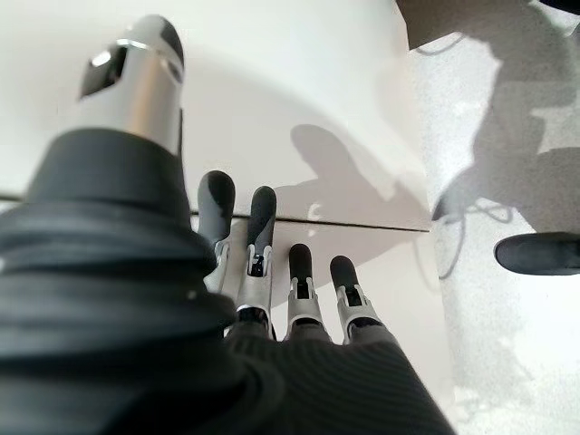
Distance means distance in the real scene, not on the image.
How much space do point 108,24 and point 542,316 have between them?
2.091 ft

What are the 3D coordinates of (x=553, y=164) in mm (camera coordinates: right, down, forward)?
(449, -59, 474)

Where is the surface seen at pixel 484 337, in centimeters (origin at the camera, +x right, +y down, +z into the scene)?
(35.1, 22.7, 49.0)

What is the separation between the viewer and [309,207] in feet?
0.682

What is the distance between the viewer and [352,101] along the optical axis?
0.300 meters

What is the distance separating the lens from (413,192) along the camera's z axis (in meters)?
0.445

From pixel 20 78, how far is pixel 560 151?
25.95 inches

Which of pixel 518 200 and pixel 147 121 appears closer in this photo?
pixel 147 121

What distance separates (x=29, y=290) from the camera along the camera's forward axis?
0.145 ft

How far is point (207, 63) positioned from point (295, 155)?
0.084 meters

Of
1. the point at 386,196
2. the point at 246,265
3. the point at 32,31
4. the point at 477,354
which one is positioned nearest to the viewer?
the point at 32,31

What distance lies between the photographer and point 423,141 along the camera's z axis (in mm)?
585

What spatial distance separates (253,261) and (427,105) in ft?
1.960

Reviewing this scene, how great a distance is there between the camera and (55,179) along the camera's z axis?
2.07 inches

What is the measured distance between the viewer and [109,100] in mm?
63

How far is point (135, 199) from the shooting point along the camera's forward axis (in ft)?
0.185

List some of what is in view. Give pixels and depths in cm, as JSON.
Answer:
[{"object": "white cabinet", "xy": [299, 82], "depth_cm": 22.1}]

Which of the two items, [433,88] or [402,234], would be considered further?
[433,88]
